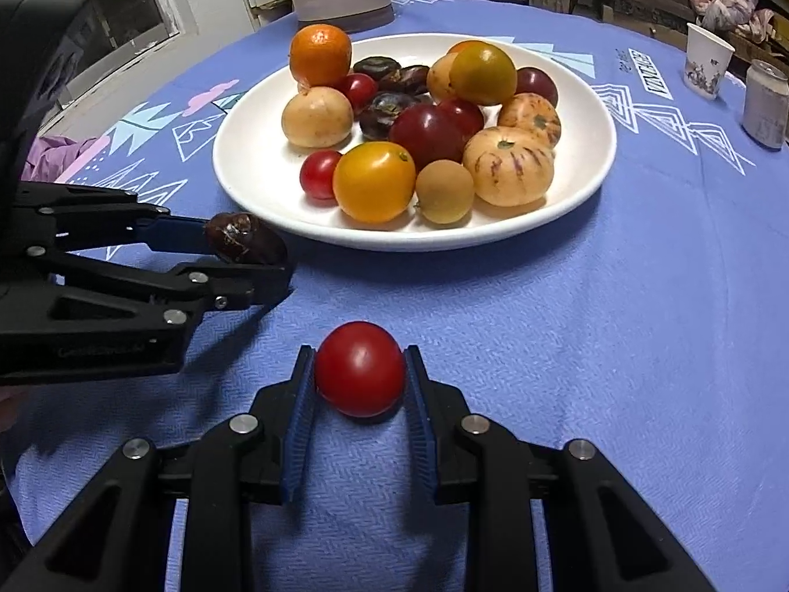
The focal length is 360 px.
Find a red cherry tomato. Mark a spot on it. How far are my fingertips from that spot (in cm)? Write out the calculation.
Where the fingertips would meet: at (360, 367), depth ~ 12.9 cm
Red cherry tomato: at (360, 377), depth ~ 10.4 cm
Forward = object depth - fingertip depth = 10.4 - 12.9 = -2.5 cm
Right of the fingertips ~ 0.0 cm
Down from the fingertips ~ -0.4 cm
Straight-line distance = sqrt(forward**2 + right**2 + down**2) = sqrt((-2.5)**2 + 0.0**2 + (-0.4)**2) = 2.5 cm
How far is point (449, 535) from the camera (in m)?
0.09
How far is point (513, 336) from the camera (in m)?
0.13
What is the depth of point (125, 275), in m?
0.10
